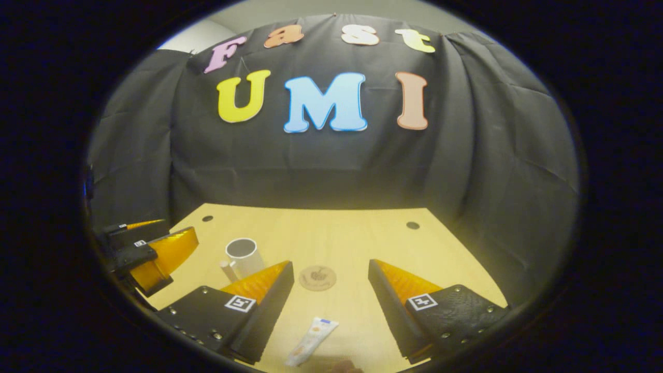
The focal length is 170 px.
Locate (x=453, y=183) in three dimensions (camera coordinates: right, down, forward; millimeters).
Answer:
(593, -44, 649)

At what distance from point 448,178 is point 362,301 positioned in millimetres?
697

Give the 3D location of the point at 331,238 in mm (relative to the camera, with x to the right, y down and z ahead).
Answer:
(0, 177, 533)

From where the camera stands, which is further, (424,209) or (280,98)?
(424,209)

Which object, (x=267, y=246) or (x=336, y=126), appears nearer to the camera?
(x=267, y=246)

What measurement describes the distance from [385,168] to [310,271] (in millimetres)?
536

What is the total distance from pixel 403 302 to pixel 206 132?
3.331ft

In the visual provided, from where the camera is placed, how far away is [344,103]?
1.978 ft

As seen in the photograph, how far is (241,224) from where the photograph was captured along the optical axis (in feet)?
1.86

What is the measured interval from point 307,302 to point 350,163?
0.59 meters

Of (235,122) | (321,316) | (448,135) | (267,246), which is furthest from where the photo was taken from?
(235,122)

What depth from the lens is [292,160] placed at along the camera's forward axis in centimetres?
71.9

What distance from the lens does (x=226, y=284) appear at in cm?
28.9

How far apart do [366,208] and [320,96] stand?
2.011ft

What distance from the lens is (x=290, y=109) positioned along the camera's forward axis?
64.3 cm

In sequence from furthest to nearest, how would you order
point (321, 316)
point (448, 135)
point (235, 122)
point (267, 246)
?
point (235, 122) > point (448, 135) > point (267, 246) > point (321, 316)

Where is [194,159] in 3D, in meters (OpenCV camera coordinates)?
(-0.779, -0.201, 0.685)

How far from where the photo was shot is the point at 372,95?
574mm

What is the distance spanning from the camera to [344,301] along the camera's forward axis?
0.29 metres

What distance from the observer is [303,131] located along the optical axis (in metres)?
0.67

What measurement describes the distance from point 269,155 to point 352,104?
0.45m

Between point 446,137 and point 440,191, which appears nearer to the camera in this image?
point 446,137

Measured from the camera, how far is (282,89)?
1.992 ft
